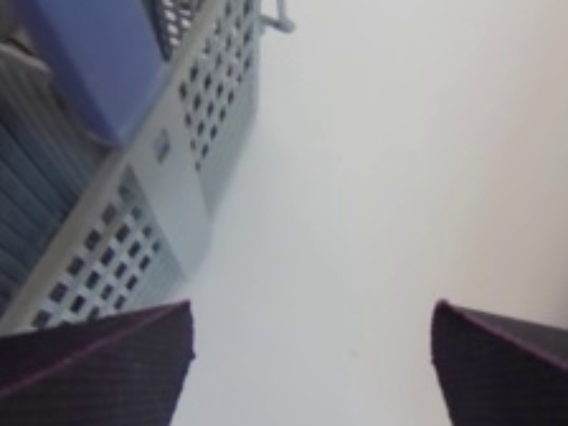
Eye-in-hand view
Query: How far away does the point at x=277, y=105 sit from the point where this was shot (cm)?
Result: 24.9 centimetres
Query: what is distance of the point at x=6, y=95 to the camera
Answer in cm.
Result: 13.6 centimetres
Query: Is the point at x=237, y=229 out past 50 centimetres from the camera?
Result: no
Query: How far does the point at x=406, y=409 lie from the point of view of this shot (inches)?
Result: 8.2 inches
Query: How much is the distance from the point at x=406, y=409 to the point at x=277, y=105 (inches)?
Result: 5.4 inches
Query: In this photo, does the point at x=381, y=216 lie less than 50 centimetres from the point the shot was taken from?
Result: yes
